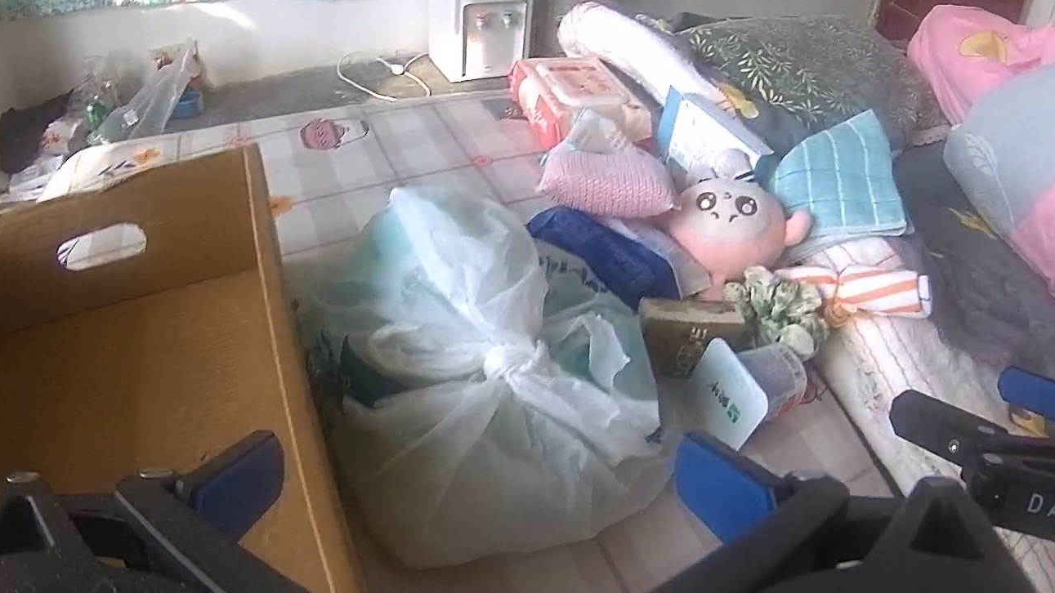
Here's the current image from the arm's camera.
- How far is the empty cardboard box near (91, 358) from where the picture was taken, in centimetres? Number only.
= 40.8
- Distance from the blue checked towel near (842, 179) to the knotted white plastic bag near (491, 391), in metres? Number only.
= 0.370
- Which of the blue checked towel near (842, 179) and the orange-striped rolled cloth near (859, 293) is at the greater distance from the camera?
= blue checked towel
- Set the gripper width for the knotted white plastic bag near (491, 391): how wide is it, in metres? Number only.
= 0.181
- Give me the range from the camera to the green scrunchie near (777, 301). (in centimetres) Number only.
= 40.2
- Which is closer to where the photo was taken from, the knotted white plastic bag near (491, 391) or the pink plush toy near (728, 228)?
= knotted white plastic bag
